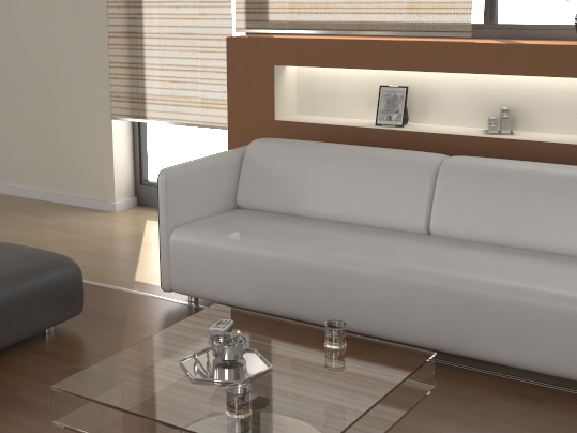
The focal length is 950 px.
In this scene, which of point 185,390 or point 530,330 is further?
point 530,330

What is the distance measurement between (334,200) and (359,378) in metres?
1.69

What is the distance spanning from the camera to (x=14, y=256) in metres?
4.15

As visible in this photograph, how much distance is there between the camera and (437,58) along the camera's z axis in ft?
16.0

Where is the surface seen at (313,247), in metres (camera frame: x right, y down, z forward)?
(0.10, 0.13, 4.17)

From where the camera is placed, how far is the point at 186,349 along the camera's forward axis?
10.7 ft

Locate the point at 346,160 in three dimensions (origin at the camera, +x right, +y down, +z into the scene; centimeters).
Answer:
(28, -27, 465)

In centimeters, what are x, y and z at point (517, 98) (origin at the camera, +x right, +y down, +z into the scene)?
(117, -61, 497)

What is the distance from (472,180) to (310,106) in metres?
1.52

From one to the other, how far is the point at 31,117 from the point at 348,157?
2905mm

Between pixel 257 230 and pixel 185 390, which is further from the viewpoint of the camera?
pixel 257 230

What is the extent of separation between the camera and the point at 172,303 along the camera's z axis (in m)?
4.59

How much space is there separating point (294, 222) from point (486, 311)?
119 cm

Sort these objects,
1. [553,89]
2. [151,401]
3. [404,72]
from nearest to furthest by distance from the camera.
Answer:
[151,401], [553,89], [404,72]

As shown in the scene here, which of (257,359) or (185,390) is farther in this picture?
(257,359)

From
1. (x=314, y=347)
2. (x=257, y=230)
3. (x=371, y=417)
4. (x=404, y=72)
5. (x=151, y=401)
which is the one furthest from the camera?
(x=404, y=72)

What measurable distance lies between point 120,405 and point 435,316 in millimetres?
1489

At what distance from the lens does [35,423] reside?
337 cm

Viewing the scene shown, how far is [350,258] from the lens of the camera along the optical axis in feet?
13.2

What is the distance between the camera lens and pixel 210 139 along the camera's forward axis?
20.2ft

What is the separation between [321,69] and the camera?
18.1 ft

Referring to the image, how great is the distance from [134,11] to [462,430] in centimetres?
360

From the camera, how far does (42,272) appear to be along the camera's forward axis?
13.2ft
